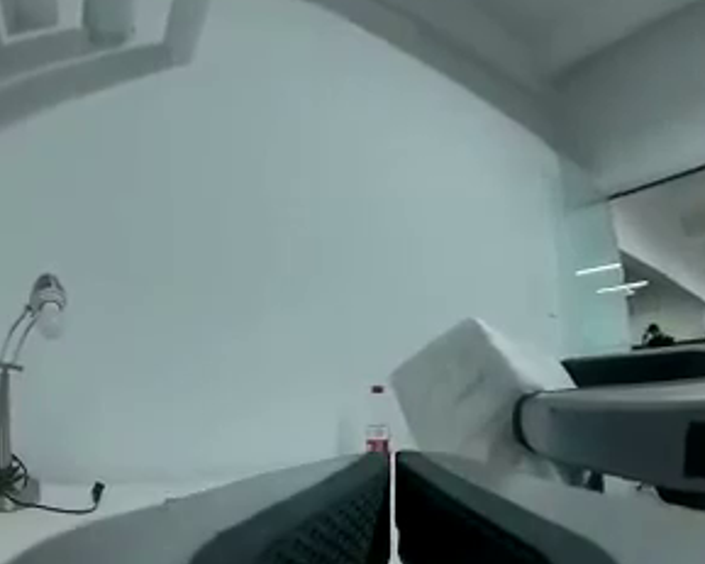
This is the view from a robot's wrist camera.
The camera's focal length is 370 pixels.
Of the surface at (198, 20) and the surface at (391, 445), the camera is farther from the surface at (391, 445).
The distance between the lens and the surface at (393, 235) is 1.24 meters.
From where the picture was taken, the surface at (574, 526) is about 0.06 meters away.
